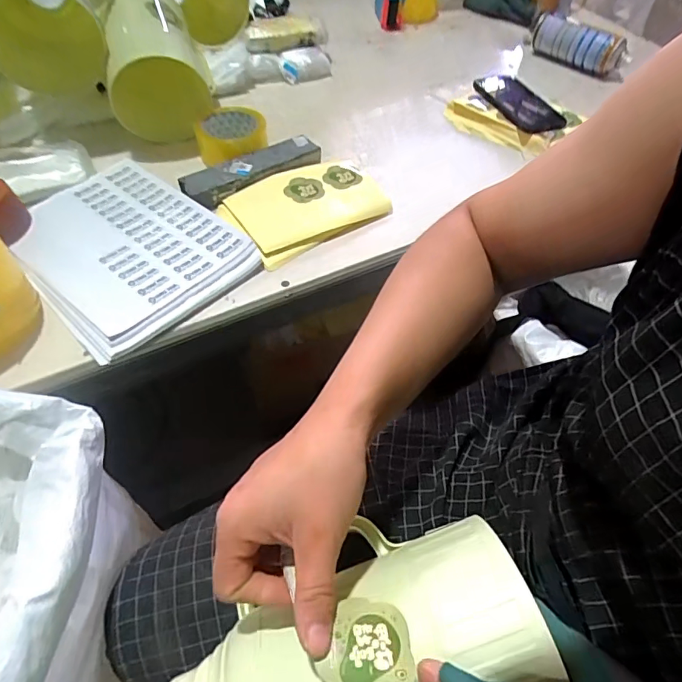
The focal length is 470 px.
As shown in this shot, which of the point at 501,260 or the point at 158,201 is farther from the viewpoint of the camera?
the point at 158,201

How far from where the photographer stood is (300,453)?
0.279 m

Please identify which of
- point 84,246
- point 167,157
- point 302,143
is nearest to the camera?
point 84,246

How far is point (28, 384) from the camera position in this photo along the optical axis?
471mm

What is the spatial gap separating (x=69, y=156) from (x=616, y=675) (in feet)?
2.648

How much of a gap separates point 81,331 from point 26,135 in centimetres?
45.7

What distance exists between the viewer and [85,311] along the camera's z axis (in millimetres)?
509

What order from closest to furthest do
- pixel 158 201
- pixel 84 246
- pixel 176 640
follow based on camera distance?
1. pixel 176 640
2. pixel 84 246
3. pixel 158 201

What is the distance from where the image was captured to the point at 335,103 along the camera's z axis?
99.7 centimetres

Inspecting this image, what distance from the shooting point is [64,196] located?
2.099 ft

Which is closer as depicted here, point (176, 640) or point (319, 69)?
point (176, 640)

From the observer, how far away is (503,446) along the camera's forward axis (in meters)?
0.414

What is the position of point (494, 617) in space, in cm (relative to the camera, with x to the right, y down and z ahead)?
(9.0, 16.2, 27.8)

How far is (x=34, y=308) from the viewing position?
520 millimetres

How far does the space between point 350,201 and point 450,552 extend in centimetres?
46.2

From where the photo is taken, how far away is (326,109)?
99.0 cm

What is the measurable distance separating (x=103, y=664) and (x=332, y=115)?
1000 mm

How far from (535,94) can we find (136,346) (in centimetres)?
94.9

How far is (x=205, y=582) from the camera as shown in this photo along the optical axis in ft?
1.233

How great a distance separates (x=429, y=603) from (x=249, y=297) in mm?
371

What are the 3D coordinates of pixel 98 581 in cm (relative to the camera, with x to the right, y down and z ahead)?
(-19.1, 19.0, 37.4)

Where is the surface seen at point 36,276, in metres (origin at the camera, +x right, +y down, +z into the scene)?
(-0.347, -0.073, 0.539)
